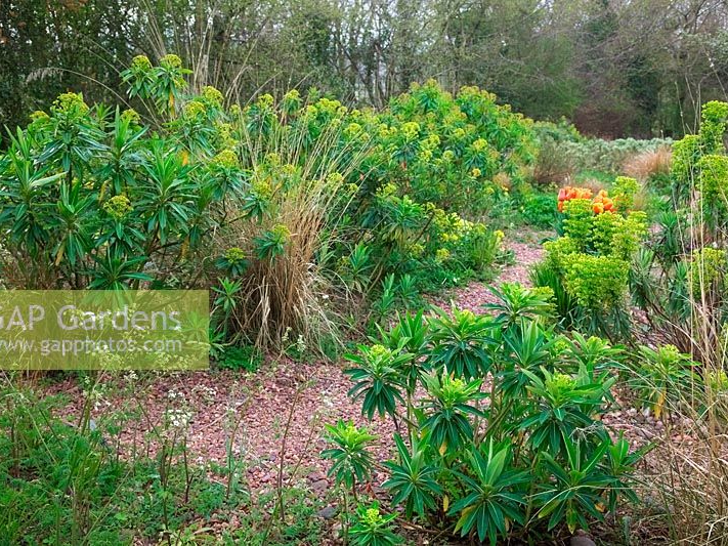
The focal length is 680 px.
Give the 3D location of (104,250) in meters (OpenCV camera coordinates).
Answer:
(-1.20, -0.10, 3.17)

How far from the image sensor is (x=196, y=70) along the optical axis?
4705mm

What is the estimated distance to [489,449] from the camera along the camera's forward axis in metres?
1.97

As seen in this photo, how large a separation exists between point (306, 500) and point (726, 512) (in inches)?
52.0

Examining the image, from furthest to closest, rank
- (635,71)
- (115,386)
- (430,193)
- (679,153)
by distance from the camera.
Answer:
(635,71)
(430,193)
(679,153)
(115,386)

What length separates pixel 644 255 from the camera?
3.63m

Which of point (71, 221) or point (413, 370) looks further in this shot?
point (71, 221)

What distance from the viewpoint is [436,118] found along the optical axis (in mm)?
5761

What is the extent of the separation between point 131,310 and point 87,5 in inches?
248

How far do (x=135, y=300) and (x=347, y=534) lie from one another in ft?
5.46

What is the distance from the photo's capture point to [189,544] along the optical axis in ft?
6.85

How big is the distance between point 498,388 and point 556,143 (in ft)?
31.0

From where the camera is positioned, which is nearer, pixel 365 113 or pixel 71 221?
pixel 71 221

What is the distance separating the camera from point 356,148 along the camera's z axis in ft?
14.4

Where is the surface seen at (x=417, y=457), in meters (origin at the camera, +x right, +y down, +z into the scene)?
(0.15, 0.52, 1.93)

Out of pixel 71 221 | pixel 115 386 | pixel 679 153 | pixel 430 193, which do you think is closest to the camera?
pixel 115 386

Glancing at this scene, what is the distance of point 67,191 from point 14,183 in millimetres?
195

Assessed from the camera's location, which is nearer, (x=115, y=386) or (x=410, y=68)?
(x=115, y=386)

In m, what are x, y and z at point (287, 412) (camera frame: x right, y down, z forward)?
(-0.36, 0.65, 3.17)

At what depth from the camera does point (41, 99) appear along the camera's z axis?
289 inches

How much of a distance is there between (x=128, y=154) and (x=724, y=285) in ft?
8.66

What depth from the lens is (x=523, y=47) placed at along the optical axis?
16727 millimetres

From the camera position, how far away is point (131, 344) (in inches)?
111
